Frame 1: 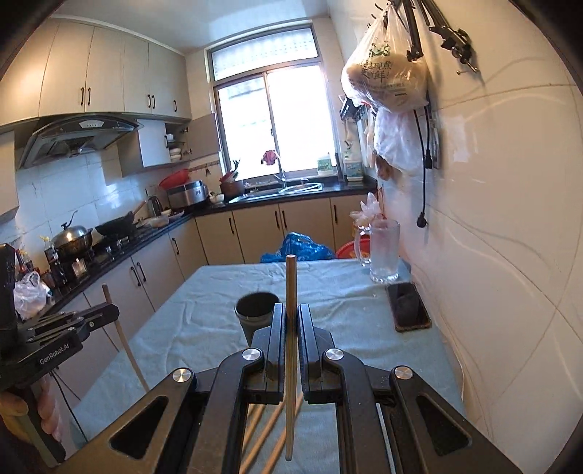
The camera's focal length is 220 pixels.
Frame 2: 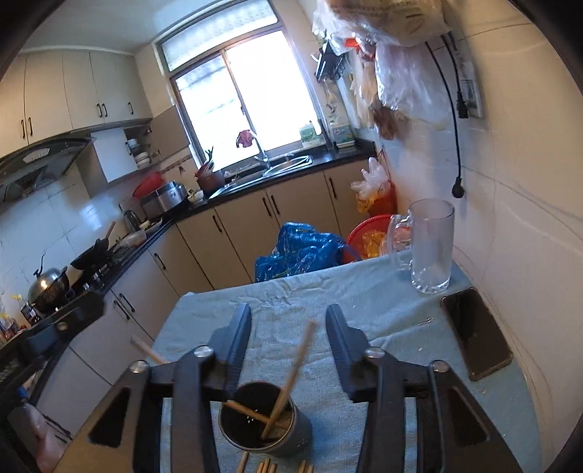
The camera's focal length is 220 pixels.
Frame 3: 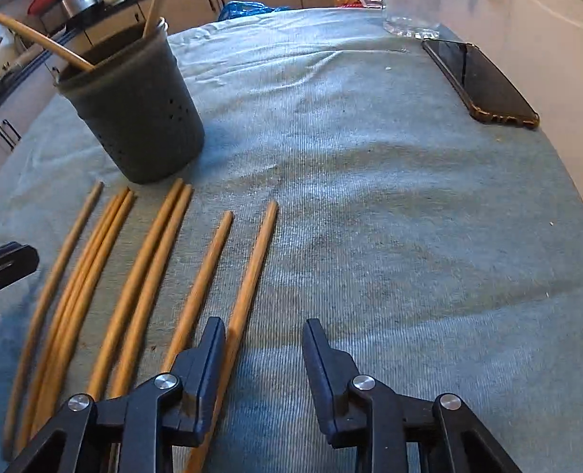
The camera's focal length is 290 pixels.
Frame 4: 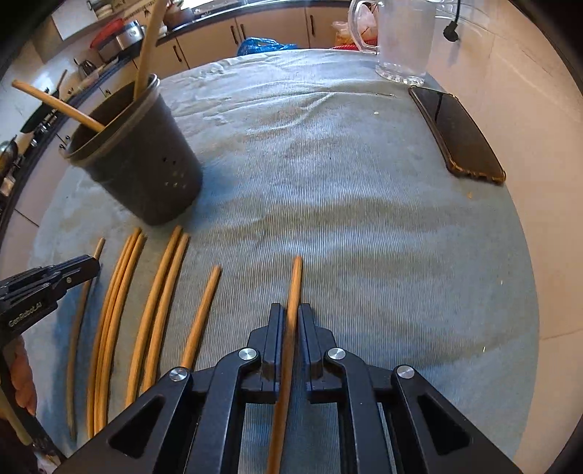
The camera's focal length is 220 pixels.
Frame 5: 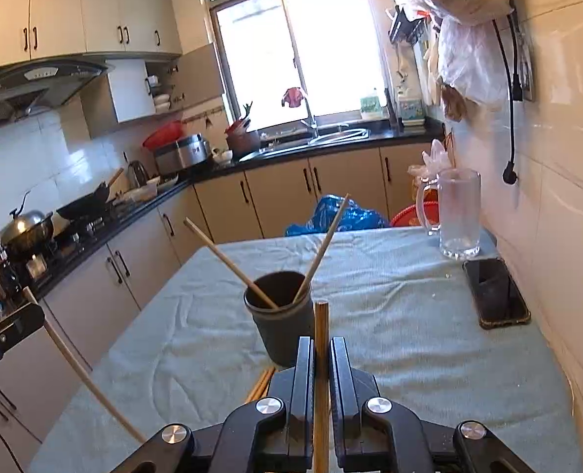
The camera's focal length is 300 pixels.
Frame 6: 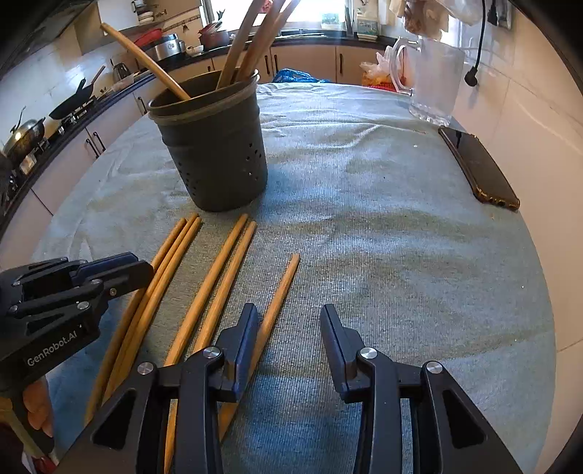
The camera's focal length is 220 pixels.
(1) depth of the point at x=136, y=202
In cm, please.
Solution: about 20.3 cm
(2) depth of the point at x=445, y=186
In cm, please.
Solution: about 18.2 cm
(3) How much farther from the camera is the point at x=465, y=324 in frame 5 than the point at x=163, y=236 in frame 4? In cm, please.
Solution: 18.9 cm
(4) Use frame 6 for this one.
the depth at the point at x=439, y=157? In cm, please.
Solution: about 21.1 cm
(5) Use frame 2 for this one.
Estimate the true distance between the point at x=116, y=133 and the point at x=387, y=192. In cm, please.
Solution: about 197.0 cm
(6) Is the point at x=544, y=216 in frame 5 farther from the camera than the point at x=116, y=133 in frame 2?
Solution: no
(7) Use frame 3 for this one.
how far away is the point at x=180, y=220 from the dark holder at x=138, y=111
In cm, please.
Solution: about 7.5 cm
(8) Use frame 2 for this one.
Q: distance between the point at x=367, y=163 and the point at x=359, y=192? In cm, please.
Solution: about 25.4 cm
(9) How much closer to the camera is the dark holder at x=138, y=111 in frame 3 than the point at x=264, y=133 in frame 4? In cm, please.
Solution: 4.5 cm
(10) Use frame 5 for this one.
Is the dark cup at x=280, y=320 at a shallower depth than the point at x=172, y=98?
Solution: yes
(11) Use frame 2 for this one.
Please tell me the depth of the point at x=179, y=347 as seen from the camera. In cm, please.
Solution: about 43.0 cm
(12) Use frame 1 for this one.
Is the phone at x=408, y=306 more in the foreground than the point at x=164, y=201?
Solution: yes
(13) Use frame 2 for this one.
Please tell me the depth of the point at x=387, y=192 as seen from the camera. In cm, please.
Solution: about 102.8 cm
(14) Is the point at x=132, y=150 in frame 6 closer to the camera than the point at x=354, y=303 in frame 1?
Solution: yes
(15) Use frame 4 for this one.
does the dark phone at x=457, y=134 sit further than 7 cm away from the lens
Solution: yes
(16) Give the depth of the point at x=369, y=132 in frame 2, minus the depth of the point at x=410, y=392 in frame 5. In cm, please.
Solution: 84.5 cm
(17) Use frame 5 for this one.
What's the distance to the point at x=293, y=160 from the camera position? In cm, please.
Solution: about 157.4 cm
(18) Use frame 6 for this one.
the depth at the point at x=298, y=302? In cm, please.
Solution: about 13.4 cm
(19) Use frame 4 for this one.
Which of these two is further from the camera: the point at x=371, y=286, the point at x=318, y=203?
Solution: the point at x=318, y=203
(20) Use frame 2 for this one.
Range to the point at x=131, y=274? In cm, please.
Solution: about 102.3 cm
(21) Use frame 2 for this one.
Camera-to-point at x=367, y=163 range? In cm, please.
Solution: about 119.8 cm
